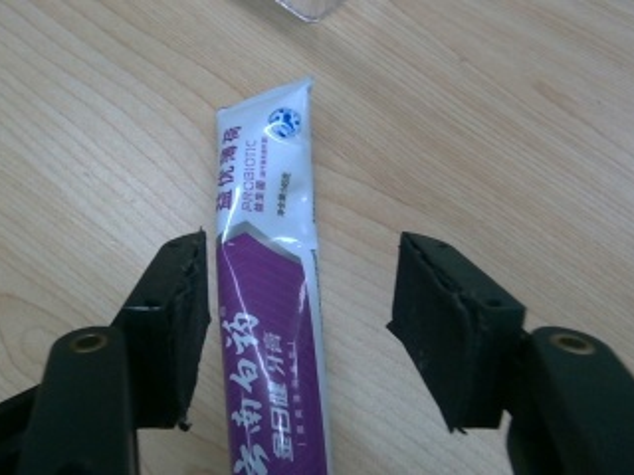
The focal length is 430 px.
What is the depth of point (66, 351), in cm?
6.5
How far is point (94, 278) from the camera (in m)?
0.165
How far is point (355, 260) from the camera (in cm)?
17.1
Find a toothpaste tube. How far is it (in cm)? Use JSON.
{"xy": [268, 293], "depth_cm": 14.5}
